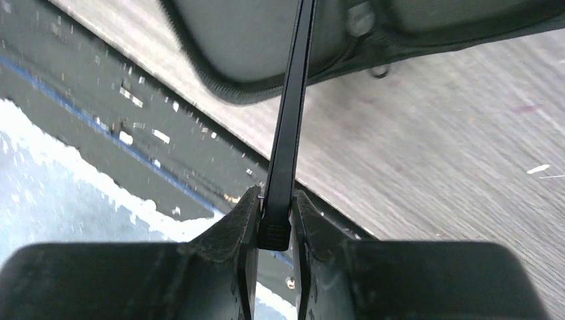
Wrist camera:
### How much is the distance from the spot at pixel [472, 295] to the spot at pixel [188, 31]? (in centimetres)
The distance is about 17.3 centimetres.

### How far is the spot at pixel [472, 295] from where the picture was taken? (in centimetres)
The spot at pixel [472, 295] sits about 3.0 centimetres away.

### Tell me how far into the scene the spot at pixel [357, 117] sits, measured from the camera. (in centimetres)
It's roughly 16.0 centimetres from the lens.

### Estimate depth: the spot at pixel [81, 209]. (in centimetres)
Roughly 28.3 centimetres from the viewpoint.

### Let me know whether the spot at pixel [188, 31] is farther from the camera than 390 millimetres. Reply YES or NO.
NO.

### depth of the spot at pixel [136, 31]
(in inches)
Roughly 6.7 inches from the viewpoint.

